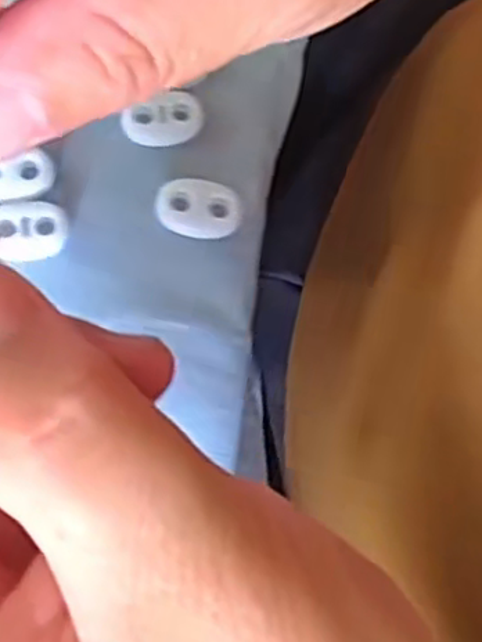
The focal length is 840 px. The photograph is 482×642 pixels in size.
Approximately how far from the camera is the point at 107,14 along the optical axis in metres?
0.11

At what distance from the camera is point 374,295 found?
0.24 meters

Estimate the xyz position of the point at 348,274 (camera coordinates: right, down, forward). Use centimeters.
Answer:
(3.0, -1.5, 25.5)

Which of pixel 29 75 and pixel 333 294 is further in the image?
pixel 333 294

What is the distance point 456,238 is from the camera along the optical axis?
9.01 inches

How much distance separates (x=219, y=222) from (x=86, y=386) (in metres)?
0.12

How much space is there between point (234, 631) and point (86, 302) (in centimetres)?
11.9

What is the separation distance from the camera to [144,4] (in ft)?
0.36

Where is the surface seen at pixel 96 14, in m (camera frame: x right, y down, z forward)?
(-0.020, -0.042, 0.110)

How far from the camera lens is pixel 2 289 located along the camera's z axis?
118 mm

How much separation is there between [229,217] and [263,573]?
12.3cm

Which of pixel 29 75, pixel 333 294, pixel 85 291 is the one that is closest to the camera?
pixel 29 75

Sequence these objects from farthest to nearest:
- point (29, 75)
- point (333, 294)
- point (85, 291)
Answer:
point (333, 294)
point (85, 291)
point (29, 75)

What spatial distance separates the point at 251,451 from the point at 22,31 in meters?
0.18

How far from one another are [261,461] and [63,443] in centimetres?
17.0

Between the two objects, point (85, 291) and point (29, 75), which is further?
point (85, 291)

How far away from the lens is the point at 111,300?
21.5 cm

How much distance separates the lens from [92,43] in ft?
0.36

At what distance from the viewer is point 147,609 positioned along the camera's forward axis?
0.11 m

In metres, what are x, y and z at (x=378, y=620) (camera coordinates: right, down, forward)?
(0.017, 0.039, 0.123)

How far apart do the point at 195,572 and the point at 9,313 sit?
41 millimetres

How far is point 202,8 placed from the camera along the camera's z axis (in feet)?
0.38
